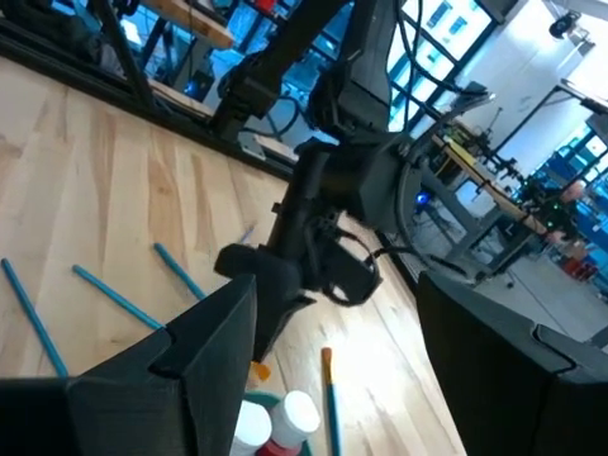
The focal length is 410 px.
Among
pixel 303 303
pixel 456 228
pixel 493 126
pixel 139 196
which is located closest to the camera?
pixel 303 303

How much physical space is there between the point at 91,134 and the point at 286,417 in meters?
0.449

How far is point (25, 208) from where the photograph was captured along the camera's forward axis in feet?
1.234

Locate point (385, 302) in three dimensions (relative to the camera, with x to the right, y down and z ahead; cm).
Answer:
(13.2, 11.9, 66.8)

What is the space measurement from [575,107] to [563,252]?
1.695 m

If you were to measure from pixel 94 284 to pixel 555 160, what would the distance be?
4.583 metres

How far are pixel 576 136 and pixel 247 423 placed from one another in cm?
468.9

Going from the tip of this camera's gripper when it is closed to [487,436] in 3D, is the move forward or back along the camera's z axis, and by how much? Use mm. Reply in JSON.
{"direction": "back", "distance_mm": 34}

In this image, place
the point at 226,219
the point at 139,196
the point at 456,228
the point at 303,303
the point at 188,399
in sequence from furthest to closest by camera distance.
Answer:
the point at 456,228 → the point at 226,219 → the point at 139,196 → the point at 303,303 → the point at 188,399

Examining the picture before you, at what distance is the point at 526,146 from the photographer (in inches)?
159.56

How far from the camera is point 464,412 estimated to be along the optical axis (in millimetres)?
83

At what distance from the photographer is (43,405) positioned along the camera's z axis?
0.035 meters

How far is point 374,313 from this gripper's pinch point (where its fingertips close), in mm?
529

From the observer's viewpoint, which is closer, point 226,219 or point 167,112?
point 226,219

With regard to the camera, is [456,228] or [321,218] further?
[456,228]

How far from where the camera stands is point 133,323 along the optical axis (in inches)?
13.92

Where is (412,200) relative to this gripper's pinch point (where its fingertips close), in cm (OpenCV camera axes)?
(7.8, -4.0, 23.0)

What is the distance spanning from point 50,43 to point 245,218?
0.382m

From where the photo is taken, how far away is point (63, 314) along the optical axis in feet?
1.055

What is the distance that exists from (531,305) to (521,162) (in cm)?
140.8

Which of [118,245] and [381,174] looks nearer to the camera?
[381,174]

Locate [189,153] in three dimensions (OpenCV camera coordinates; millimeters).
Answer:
(-180, -117, 650)

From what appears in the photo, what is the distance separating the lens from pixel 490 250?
3622 millimetres

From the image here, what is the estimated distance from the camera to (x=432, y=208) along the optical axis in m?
3.824

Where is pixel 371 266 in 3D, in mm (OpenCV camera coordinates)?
(60, 34, 367)

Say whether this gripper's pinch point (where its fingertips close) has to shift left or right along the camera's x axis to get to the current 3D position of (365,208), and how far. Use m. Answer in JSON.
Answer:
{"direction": "right", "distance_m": 0.037}

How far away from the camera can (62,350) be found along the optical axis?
0.300m
